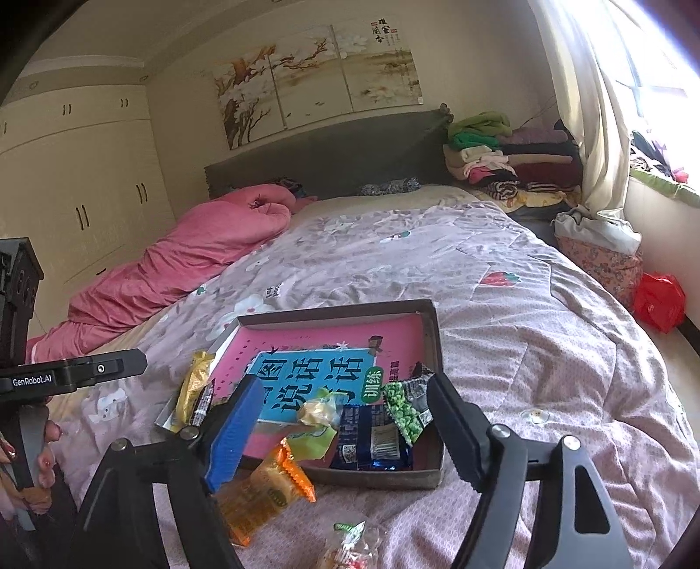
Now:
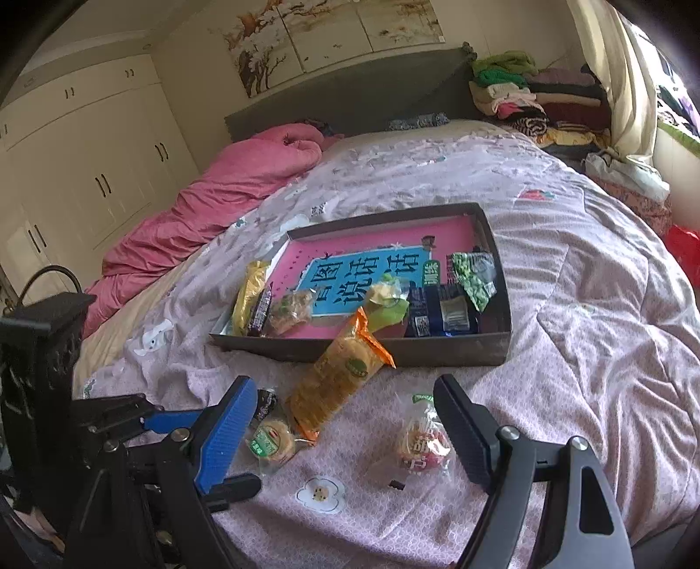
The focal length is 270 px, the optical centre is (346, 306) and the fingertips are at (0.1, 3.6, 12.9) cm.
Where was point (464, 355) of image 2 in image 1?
[392, 484]
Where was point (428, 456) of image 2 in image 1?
out of view
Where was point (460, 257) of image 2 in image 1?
[393, 388]
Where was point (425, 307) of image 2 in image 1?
[356, 434]
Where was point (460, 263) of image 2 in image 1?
[392, 394]
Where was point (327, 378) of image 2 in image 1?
[253, 499]
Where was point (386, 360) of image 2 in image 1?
[305, 495]
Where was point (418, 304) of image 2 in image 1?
[349, 429]
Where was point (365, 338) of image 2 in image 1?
[286, 470]
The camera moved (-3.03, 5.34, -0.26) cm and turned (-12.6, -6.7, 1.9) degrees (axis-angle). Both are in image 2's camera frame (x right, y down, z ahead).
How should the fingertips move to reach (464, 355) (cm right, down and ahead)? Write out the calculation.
Same point in image 1: (392, 484)
Lens distortion: too large to triangulate
Estimated depth ≈ 18.4 cm
Right of the camera ≈ 8.7 cm
Down from the camera ≈ 3.7 cm
From the fingertips = (right, down, depth) - fingertips = (8.7, 3.7, 18.4) - (0.1, 3.6, 12.9) = (8.6, 0.1, 5.5) cm
Would the fingertips close on that exact spot? no
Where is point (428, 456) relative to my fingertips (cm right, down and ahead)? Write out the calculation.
Same point in image 1: out of view, so can't triangulate
Estimated depth ≈ 13.5 cm
Right of the camera ≈ 4.8 cm
Down from the camera ≈ 8.8 cm
From the fingertips = (right, down, depth) - fingertips = (4.8, 8.8, 13.5) - (0.1, 3.6, 12.9) = (4.7, 5.2, 0.6) cm
Would the fingertips close on that exact spot? no
